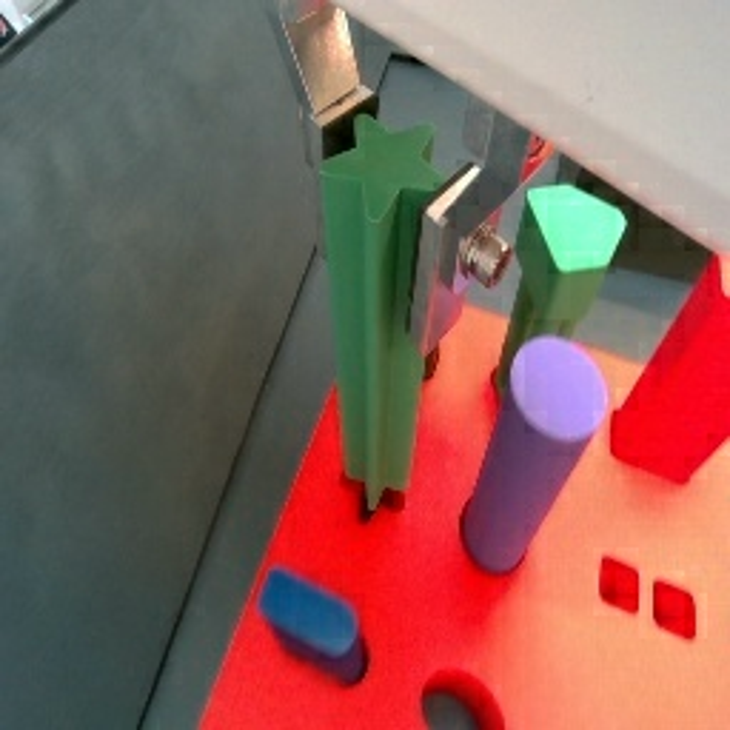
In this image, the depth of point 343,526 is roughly 24 cm.
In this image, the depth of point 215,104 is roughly 35 cm.
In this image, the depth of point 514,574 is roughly 22 cm.
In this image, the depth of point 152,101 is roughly 31 cm.
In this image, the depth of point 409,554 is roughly 23 cm.
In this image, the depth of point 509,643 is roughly 21 cm.
